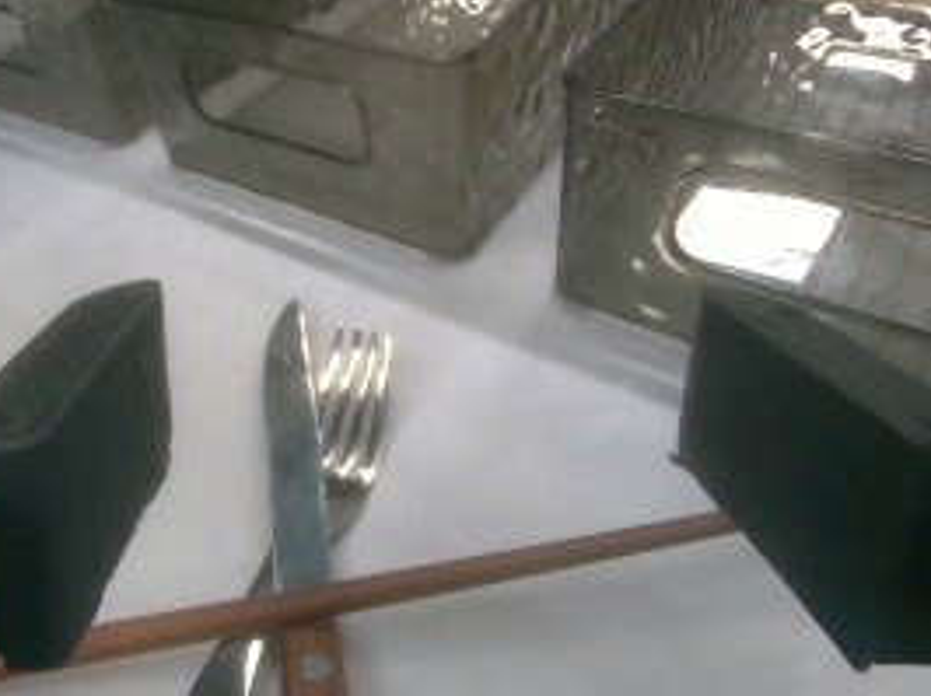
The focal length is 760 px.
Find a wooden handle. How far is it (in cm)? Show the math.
Location: (313, 662)
Opposite edges: (285, 657), (341, 657)
Apparent size = 341 - 285 = 56 px
Physical size ≈ 1.2 cm
Distance from the camera = focal length * physical size / apparent size = 760 * 1.2 / 56 = 16.3 cm
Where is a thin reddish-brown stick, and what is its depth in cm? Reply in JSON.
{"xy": [250, 617], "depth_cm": 16.8}
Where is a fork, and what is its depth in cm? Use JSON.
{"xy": [355, 372], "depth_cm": 23.0}
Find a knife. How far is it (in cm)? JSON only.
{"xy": [299, 547], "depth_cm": 18.5}
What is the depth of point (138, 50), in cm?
29.4
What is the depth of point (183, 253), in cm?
28.8
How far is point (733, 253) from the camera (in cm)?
24.9
